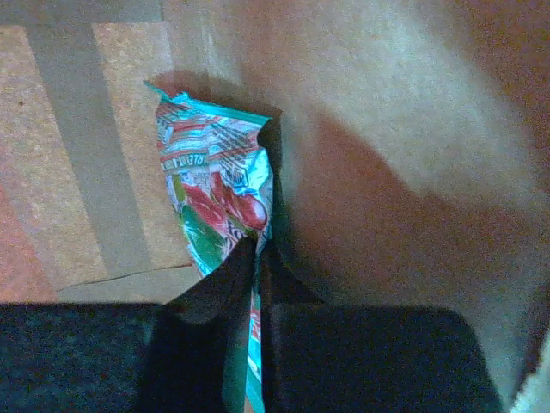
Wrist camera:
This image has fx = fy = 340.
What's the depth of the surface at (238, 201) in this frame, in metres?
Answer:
about 0.136 metres
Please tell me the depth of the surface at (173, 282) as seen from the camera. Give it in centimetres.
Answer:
about 22.1 centimetres
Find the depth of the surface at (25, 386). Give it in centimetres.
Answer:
about 2.9 centimetres
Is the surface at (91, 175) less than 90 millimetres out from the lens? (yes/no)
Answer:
no
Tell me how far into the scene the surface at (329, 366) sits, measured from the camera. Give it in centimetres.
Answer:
about 3.0 centimetres
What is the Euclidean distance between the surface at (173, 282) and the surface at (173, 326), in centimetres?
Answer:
about 19.3 centimetres
